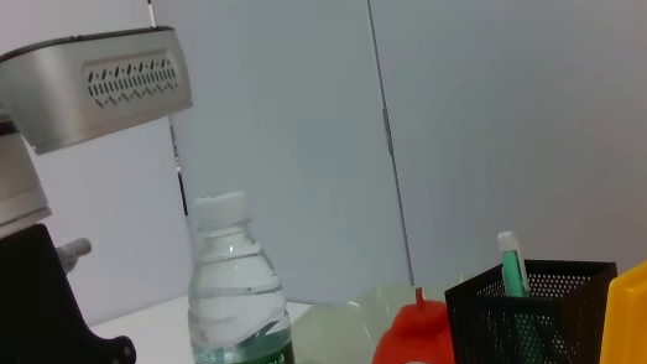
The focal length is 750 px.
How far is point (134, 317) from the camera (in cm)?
93.4
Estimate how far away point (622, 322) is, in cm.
34.9
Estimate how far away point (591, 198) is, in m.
0.597
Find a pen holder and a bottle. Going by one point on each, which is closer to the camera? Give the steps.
Pen holder: at (526, 353), depth ≈ 39.4 cm
Bottle: at (240, 326), depth ≈ 45.4 cm
Compare the depths: 39.4 < 45.4
Closer to the camera: pen holder
